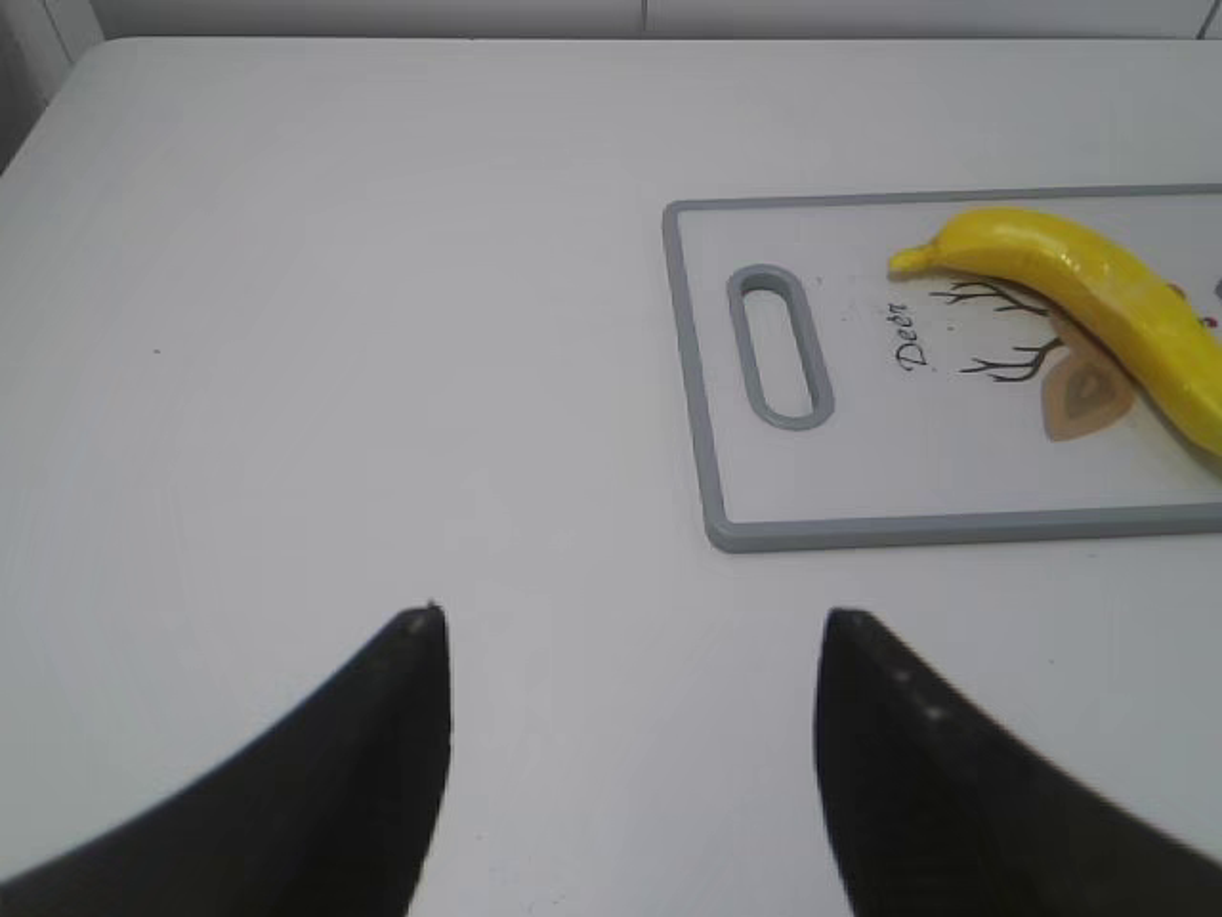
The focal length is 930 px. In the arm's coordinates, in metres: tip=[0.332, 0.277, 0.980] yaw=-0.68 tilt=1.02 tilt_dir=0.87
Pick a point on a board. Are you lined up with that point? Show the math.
Board: at (711, 459)
Where the gripper would land if it went straight down: below the image
Offset right in the image ≈ 0.047 m
Offset up in the image ≈ 0.201 m
Image right, in the arm's axes = (cos(yaw), sin(yaw)) = (cos(-0.68), sin(-0.68)) = (0.778, -0.629)
Image up, in the arm's axes = (-sin(yaw), cos(yaw)) = (0.629, 0.778)
Move = offset right × image right + offset up × image up = 0.047 × (0.778, -0.629) + 0.201 × (0.629, 0.778) = (0.163, 0.127) m
Target = tip + move = (0.332, 0.277) + (0.163, 0.127) = (0.495, 0.404) m
Length of the move = √(0.163² + 0.127²) = 0.207 m
Lined up (within 0.02 m)? 0.207 ≥ 0.02, so no
